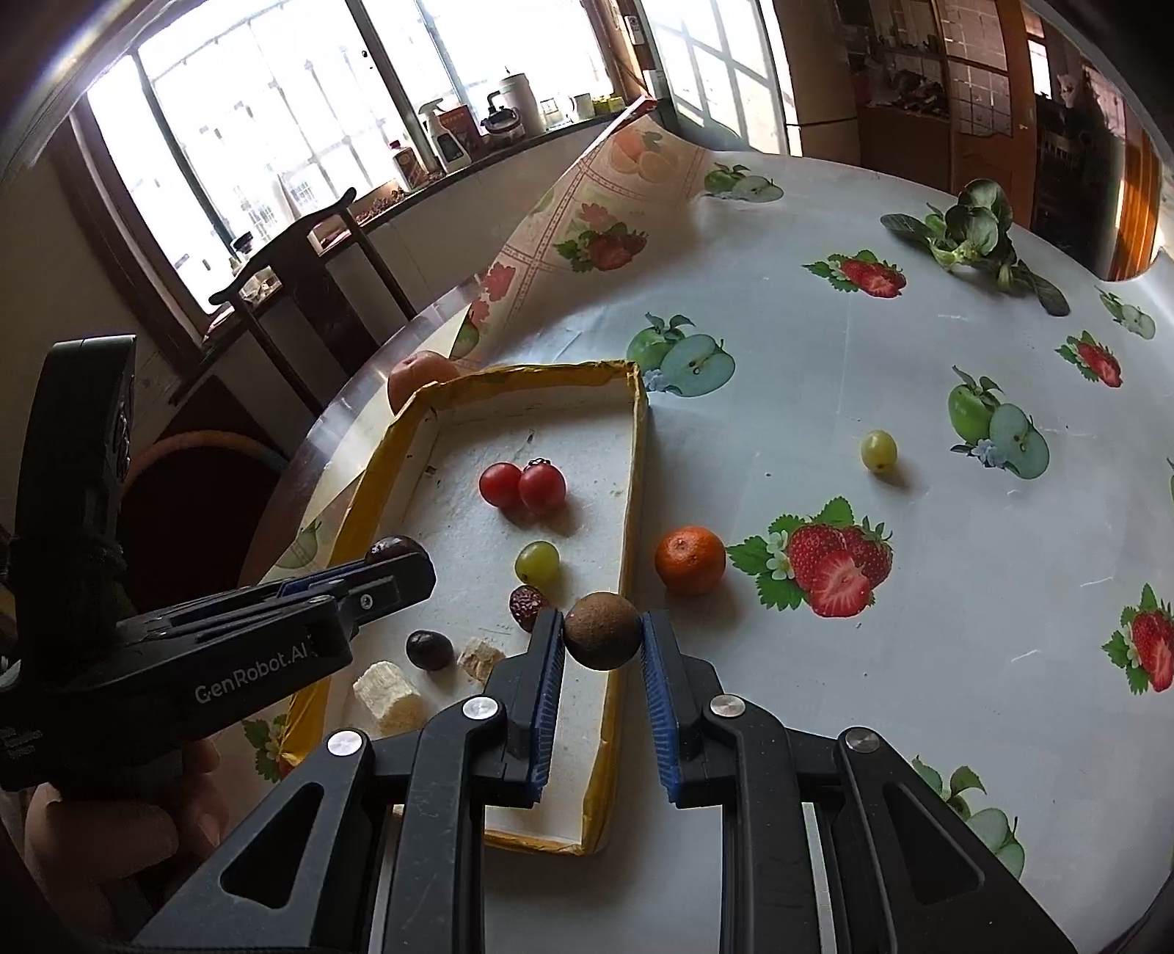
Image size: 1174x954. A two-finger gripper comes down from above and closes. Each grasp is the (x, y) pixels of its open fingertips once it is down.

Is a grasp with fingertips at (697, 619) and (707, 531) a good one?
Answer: Yes

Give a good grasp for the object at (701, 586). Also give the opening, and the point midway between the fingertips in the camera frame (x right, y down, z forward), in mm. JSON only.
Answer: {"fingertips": [[701, 515], [704, 634]], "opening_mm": 72, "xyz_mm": [55, 35, 233]}

